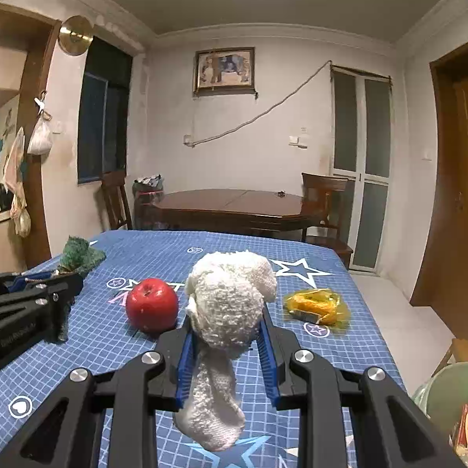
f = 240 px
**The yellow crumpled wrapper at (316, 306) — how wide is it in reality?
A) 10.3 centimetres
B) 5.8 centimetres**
B

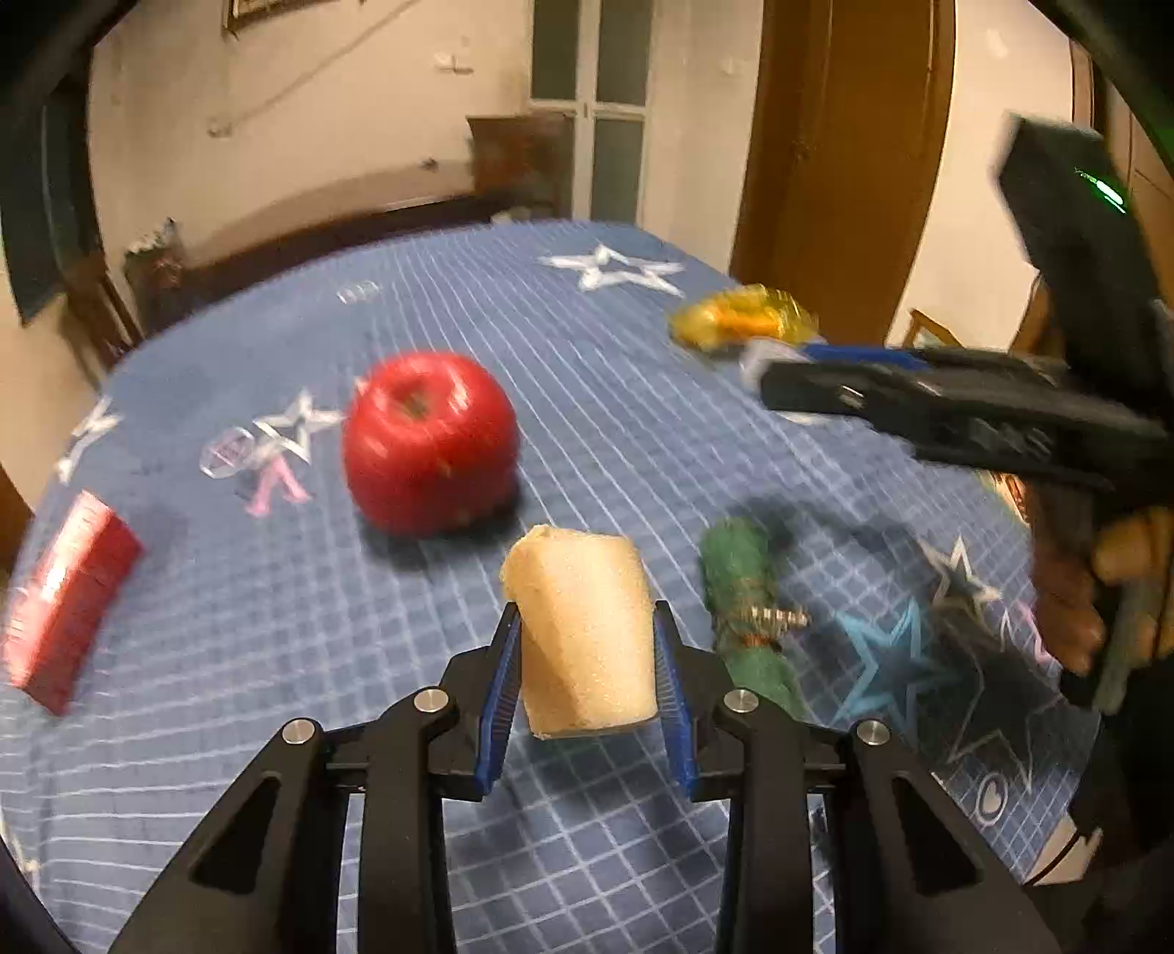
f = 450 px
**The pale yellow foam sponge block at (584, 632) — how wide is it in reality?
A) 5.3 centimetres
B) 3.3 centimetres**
B

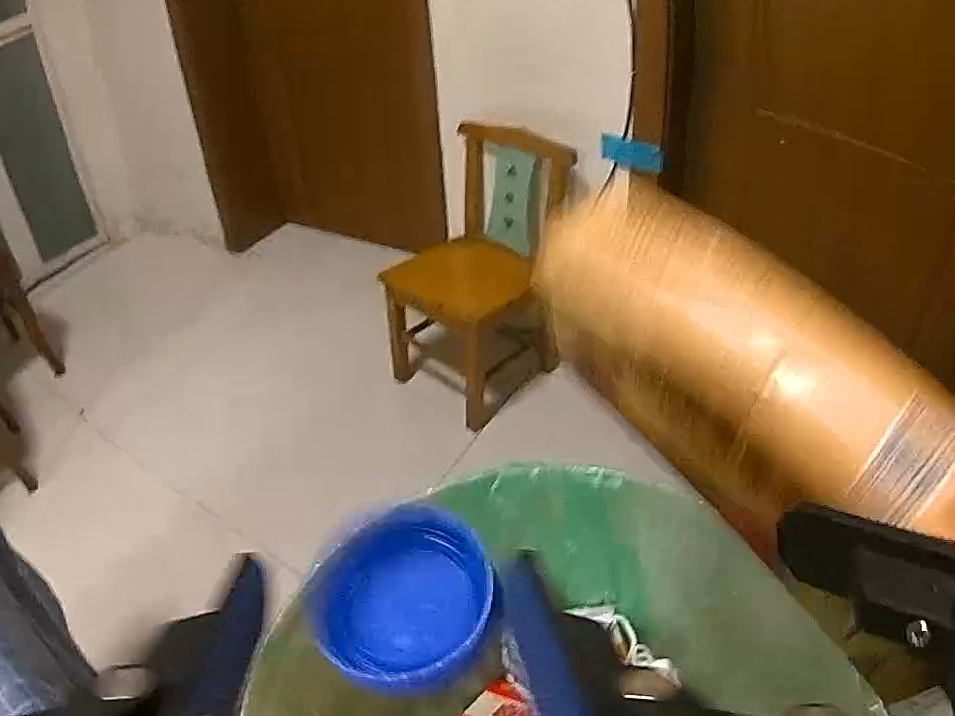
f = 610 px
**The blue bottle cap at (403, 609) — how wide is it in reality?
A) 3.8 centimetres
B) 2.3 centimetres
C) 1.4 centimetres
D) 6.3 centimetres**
A

